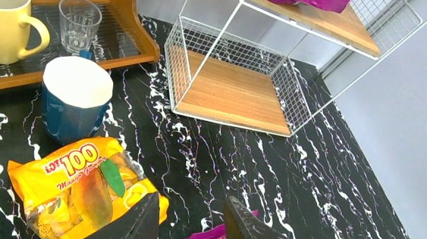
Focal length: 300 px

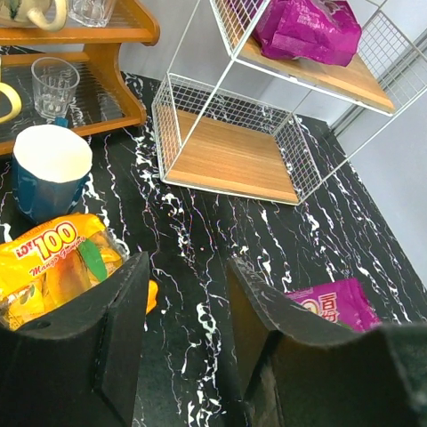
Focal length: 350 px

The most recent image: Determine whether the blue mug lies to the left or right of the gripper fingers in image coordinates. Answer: left
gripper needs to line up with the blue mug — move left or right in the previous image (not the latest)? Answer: left
